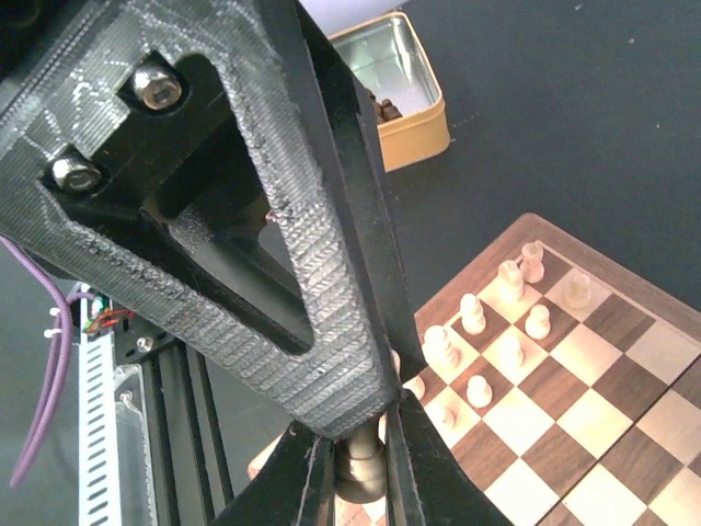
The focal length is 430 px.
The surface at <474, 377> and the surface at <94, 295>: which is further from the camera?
the surface at <94, 295>
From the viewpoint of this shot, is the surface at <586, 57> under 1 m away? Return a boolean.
true
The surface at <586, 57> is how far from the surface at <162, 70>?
0.496 m
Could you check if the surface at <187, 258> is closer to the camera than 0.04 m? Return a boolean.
false
